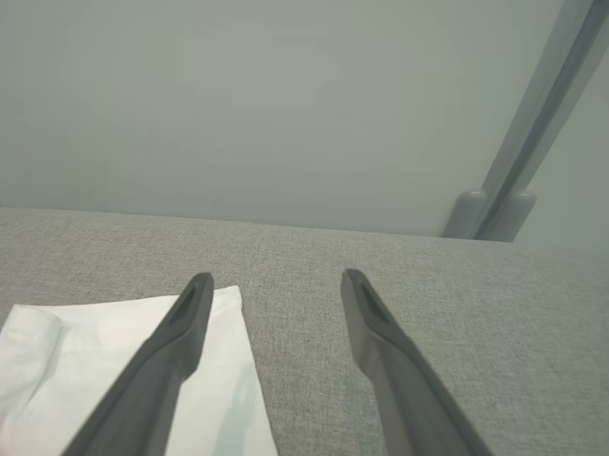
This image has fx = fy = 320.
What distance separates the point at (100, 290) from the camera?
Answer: 184 mm
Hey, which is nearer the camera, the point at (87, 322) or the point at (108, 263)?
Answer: the point at (87, 322)
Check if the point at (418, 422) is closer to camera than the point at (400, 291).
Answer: yes
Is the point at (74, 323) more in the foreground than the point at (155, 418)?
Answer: no
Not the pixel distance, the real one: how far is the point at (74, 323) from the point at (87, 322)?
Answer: 7 mm
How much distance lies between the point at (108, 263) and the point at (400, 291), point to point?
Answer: 192 mm
